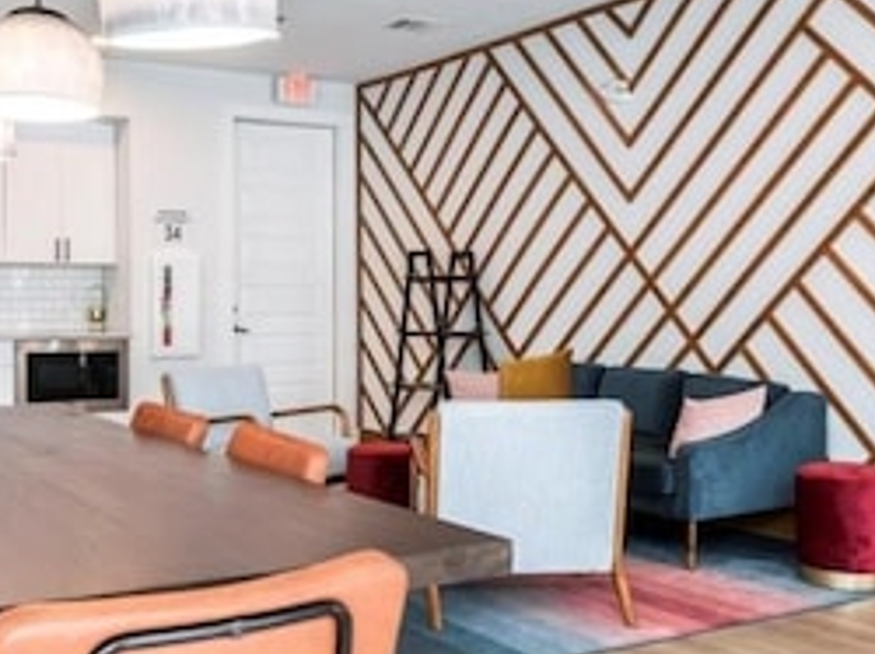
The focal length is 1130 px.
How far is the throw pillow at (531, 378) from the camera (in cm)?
566.4
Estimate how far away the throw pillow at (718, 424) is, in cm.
441.0
